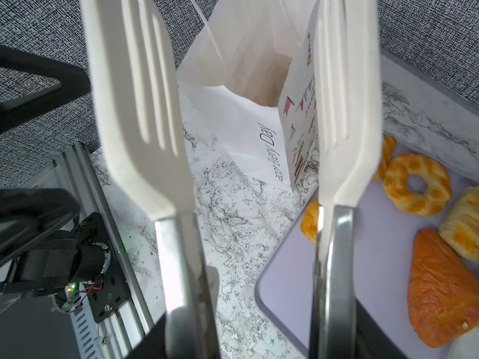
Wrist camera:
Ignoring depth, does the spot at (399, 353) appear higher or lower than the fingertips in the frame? lower
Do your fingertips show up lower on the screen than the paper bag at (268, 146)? yes
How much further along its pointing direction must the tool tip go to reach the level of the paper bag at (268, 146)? ~182 millimeters
